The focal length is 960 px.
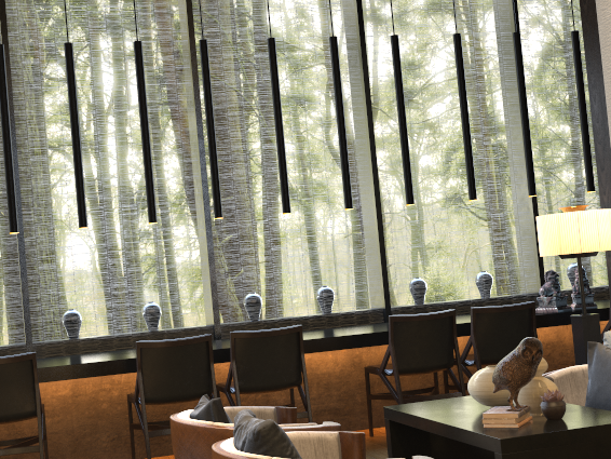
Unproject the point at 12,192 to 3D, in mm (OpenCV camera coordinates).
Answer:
(-1938, -242, 6236)

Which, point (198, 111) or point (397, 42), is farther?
point (198, 111)

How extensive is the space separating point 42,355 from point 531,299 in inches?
169

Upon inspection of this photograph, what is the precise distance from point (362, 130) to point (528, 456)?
5468 millimetres

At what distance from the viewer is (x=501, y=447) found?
3182 millimetres

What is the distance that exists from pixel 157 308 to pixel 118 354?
1251 mm

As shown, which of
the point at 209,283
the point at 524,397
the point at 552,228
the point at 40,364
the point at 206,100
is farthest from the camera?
the point at 209,283

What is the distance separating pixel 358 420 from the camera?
22.3 ft

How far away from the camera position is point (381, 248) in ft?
27.0

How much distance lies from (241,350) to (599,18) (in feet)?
9.06

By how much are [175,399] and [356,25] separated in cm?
405

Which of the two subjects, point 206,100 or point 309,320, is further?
point 309,320

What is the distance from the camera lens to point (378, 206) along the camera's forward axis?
27.1 feet

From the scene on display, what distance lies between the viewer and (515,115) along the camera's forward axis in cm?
887

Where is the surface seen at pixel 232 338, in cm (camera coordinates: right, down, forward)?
(-44, 66, 579)

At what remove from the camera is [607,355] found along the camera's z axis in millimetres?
4280

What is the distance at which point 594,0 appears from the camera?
203 inches

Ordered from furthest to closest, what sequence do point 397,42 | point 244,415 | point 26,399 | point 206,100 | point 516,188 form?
point 516,188 > point 397,42 > point 206,100 > point 26,399 > point 244,415

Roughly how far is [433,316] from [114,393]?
7.09ft

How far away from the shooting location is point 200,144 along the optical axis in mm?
7843

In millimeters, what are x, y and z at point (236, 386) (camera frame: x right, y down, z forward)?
(-417, 950, 5766)

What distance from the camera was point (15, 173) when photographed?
739 centimetres

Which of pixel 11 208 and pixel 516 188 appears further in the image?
pixel 516 188
